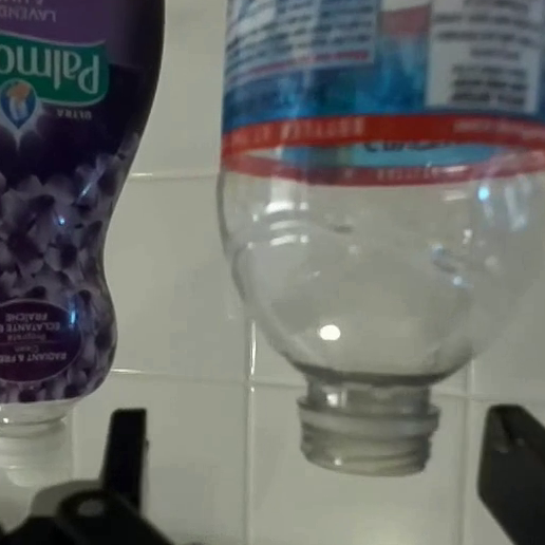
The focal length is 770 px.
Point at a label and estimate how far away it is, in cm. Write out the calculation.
Location: (26, 334)
Endpoints: (24, 300), (24, 382)
Size in pixels = 382 - 300 = 82 px
True size ≈ 2.8 cm
Distance from the camera = focal length * true size / size in pixels = 770 * 2.8 / 82 = 26.3 cm
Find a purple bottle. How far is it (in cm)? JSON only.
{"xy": [13, 43], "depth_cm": 24.5}
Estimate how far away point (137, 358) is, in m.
0.433
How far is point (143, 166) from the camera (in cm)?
41.8
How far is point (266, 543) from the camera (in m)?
0.416
